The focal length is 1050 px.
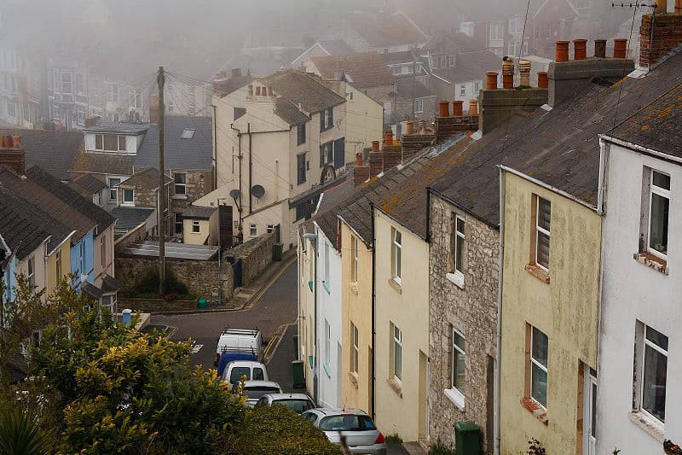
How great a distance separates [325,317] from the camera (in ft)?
95.2

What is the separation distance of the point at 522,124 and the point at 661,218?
7.78 metres

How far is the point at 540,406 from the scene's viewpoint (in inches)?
562

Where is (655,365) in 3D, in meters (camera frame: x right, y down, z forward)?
(3.36, 1.47, 11.20)

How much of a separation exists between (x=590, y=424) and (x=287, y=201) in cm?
4630

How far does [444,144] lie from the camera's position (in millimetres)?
23438

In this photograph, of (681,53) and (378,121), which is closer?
(681,53)

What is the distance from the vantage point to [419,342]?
63.3 feet

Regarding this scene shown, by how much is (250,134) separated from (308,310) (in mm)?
26938

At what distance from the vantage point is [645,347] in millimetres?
11312

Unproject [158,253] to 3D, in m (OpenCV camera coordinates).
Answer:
(-8.71, 1.26, 50.09)

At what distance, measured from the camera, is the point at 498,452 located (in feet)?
51.3

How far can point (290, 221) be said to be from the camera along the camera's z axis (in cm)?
5881

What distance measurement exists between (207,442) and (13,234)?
1880 centimetres

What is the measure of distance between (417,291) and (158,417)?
7468 mm

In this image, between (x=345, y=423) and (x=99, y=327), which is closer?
(x=99, y=327)

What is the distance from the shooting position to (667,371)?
10.8 m

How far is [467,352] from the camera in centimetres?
1680

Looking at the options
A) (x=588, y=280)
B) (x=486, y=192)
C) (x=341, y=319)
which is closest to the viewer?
(x=588, y=280)

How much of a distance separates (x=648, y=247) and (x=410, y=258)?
884 cm

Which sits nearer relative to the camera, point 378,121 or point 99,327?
point 99,327

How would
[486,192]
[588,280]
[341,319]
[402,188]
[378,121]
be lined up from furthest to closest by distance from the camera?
[378,121] > [341,319] > [402,188] > [486,192] > [588,280]

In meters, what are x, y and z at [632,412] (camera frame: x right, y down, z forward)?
(3.20, 2.03, 11.54)
